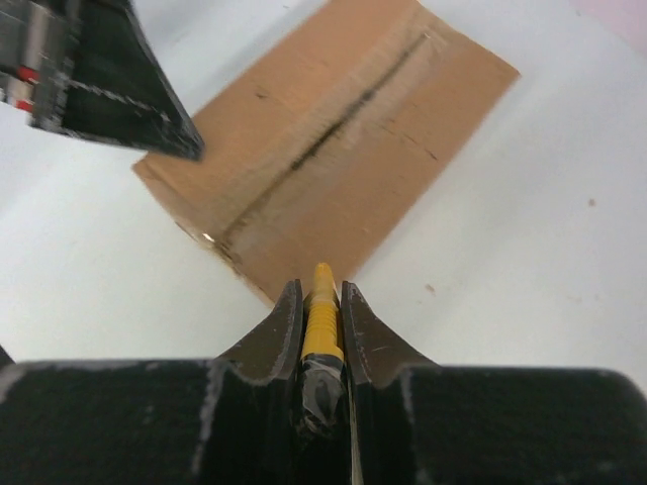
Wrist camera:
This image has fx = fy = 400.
**Question:** Locate a yellow-black utility knife and estimate the distance from the camera (mm). Not visible? Then just say absent.
**Answer:** 321,314, 111 millimetres

